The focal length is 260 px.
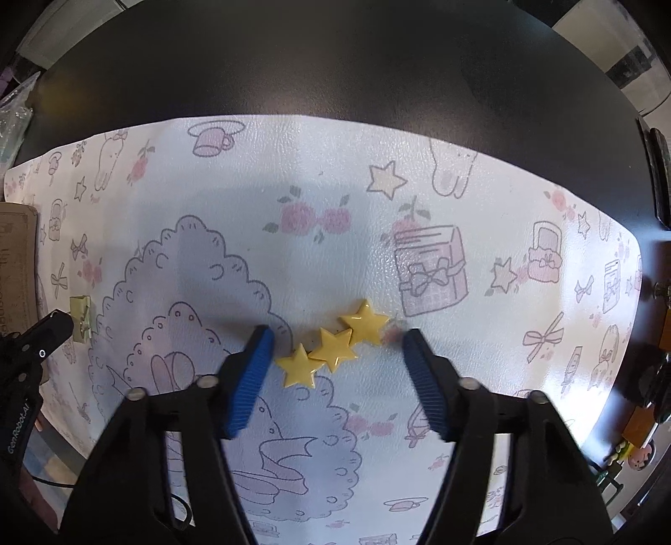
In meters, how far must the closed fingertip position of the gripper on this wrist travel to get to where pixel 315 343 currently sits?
0.040

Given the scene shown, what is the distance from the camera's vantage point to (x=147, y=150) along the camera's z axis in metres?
0.085

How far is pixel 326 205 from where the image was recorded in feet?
0.286

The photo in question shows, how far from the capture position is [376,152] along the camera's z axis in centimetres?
8.6

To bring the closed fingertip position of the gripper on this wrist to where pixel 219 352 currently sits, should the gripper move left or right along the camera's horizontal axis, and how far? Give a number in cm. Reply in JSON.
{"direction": "left", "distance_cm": 4.8}

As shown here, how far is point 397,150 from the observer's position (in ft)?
0.281

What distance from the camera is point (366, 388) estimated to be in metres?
0.092

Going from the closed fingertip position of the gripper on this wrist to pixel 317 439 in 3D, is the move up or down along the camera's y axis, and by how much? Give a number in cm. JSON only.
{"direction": "down", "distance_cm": 3.9}

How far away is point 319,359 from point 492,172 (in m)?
0.100

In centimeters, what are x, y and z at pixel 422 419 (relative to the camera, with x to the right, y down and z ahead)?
(3.7, 6.6, 9.3)

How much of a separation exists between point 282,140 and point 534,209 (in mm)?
108

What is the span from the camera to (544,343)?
0.297 feet

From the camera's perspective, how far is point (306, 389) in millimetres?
92

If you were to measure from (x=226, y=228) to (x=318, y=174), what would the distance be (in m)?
0.038

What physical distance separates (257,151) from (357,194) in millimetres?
40

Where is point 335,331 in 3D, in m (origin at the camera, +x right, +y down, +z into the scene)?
(0.000, 0.024, 0.090)

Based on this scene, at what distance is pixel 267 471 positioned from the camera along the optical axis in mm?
95

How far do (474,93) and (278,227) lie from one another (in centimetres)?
10.3

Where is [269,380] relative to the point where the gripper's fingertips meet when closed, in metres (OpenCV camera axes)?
(-0.027, 0.008, -0.038)

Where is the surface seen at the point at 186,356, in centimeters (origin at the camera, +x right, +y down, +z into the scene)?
(-6.3, 3.8, 9.1)

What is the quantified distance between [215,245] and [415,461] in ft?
0.434

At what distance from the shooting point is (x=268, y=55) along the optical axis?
0.083 meters
